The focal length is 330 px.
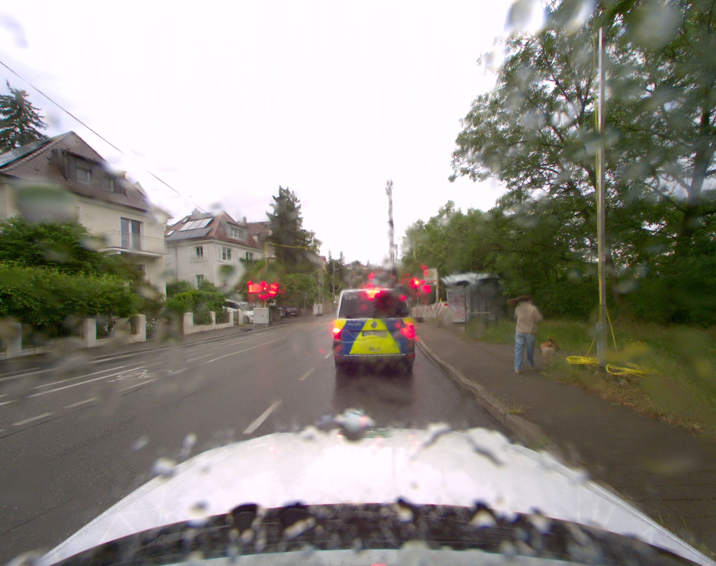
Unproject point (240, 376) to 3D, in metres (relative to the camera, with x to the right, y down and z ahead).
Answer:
(-2.63, 2.10, 7.25)

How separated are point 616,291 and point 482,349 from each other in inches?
282

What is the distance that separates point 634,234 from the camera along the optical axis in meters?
13.3

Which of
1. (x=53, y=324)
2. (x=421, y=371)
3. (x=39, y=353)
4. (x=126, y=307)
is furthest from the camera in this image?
(x=126, y=307)

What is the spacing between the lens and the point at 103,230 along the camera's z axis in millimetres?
20933

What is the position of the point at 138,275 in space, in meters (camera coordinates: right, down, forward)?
(-14.31, -0.42, 21.49)

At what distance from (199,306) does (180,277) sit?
19.5m

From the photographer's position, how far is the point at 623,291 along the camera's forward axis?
13872mm

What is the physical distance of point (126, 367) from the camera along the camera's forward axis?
8181mm

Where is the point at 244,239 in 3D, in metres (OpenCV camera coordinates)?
(-13.67, -5.10, 39.95)

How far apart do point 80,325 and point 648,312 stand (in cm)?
1973

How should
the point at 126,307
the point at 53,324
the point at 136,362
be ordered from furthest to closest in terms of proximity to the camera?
the point at 126,307, the point at 53,324, the point at 136,362

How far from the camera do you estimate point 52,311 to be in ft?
34.9

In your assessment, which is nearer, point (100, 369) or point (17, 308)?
point (100, 369)

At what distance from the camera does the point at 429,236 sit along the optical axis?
34.5m

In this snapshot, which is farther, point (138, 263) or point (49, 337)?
point (138, 263)

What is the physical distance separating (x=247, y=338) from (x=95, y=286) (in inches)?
239

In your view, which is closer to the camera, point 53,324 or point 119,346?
point 53,324

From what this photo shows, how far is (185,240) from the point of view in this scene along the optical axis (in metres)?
35.5

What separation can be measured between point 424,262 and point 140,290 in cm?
2492

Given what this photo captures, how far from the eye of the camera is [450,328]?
16972mm

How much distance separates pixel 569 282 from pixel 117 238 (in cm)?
2666

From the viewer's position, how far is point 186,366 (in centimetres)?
834
